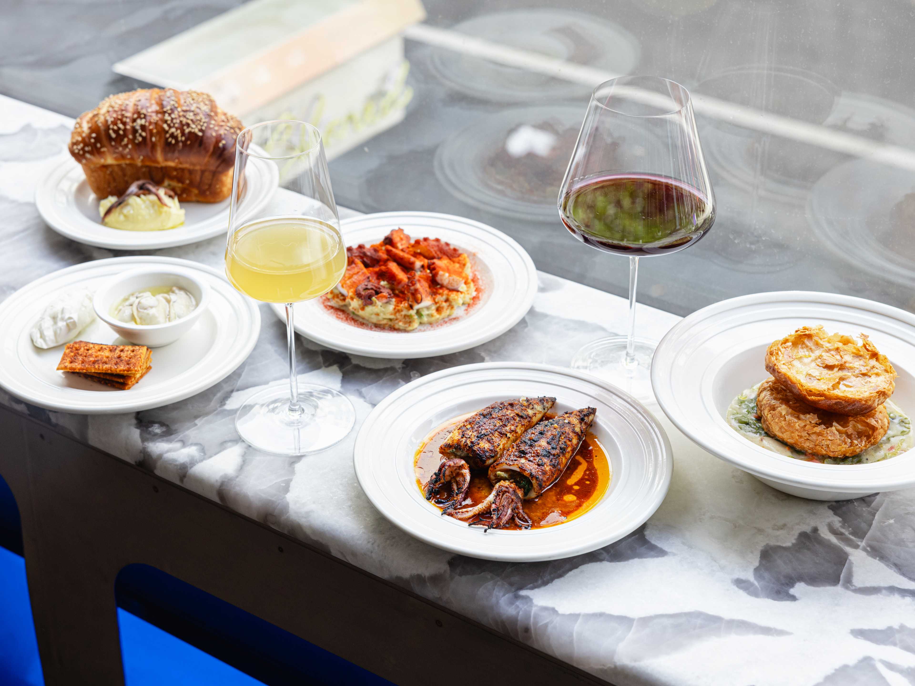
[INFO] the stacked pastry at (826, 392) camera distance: 84 centimetres
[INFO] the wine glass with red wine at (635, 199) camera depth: 90 centimetres
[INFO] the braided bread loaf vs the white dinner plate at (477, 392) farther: The braided bread loaf
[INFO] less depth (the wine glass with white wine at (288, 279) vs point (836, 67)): The wine glass with white wine at (288, 279)
